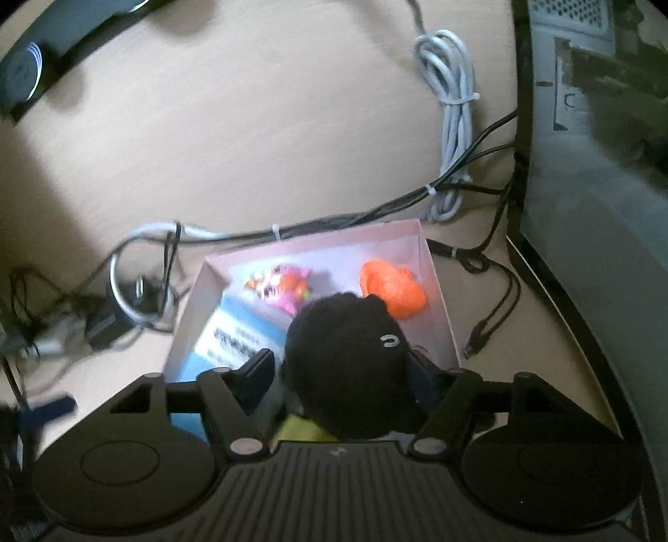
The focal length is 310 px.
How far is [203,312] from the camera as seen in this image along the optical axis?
0.821 ft

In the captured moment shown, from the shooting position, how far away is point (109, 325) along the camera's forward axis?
0.298 metres

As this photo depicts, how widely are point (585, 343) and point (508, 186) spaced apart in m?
0.178

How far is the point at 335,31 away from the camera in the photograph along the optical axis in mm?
188

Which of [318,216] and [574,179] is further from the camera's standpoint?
[318,216]

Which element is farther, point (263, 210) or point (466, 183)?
point (263, 210)

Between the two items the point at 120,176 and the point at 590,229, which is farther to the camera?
the point at 120,176

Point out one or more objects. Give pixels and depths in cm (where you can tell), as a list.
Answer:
- black power strip (25, 75)
- pink box (434, 289)
- orange toy (393, 290): 24.1 cm
- computer case (593, 167): 13.0 cm
- coiled white cable (453, 96)
- black plush toy (351, 367)

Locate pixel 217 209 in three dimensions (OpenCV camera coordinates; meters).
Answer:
(-0.123, -0.075, 0.293)

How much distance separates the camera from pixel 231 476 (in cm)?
4.6

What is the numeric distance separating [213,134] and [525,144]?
0.851ft

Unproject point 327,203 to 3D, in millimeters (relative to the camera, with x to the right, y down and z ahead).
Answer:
(-12, -79, 299)

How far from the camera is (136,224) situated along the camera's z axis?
29.1 centimetres

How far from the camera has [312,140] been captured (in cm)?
25.4

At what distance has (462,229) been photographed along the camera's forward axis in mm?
296

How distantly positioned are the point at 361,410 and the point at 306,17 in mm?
269

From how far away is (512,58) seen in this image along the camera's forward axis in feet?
0.624

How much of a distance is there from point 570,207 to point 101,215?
445 mm
